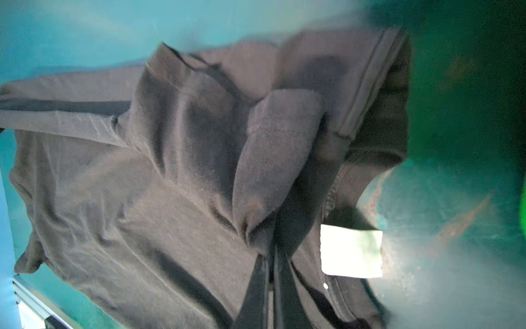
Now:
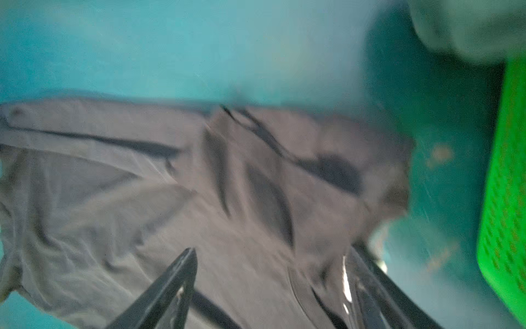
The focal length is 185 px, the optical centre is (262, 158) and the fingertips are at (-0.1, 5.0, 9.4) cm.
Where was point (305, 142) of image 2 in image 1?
[265, 75]
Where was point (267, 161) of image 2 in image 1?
[217, 98]
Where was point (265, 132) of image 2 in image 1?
[219, 73]
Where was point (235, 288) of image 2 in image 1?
[212, 262]
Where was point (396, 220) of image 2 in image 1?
[393, 173]
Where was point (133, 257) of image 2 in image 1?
[117, 230]
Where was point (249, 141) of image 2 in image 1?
[197, 79]
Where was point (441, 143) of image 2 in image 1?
[458, 56]
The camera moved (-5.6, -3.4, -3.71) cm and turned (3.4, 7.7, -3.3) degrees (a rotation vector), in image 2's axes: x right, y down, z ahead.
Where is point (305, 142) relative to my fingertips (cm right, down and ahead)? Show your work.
In image 1: (265, 75)
Lens distortion: small
With the camera's turn undone = (265, 75) rotated by (-3.4, -7.7, 3.3) degrees = (245, 87)
Parallax in x = 245 - 305 = -60 px
Pixels from centre = 245 - 262 = -17 px
Depth = (focal length × move right - pixels from centre × move ahead) / parallax = (185 × (-5.6) - (-17) × (-3.71)) / (-60) = (-1036 - 63.07) / (-60) = -1099.07 / (-60) = 18.3 cm
Right of the camera ≈ 4.2 cm
Down from the camera ≈ -1.4 cm
From the fingertips = (right, down, depth) - fingertips = (4.2, -1.4, 18.3) - (-0.1, 5.0, 9.4) = (4.3, -6.4, 8.9) cm
Between the fingers? no
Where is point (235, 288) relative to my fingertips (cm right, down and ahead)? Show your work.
In image 1: (212, 262)
Lens distortion: small
With the camera's turn undone = (212, 262) rotated by (-3.4, -7.7, 3.3) degrees = (175, 279)
Parallax in x = 175 - 235 = -60 px
Pixels from centre = 175 - 262 = -87 px
Depth = (focal length × move right - pixels from centre × move ahead) / parallax = (185 × (-5.6) - (-87) × (-3.71)) / (-60) = (-1036 - 322.77) / (-60) = -1358.77 / (-60) = 22.6 cm
Right of the camera ≈ -3.3 cm
Down from the camera ≈ 14.9 cm
From the fingertips = (right, down, depth) - fingertips = (-3.3, 14.9, 22.6) - (-0.1, 5.0, 9.4) = (-3.2, 9.9, 13.2) cm
Between the fingers? no
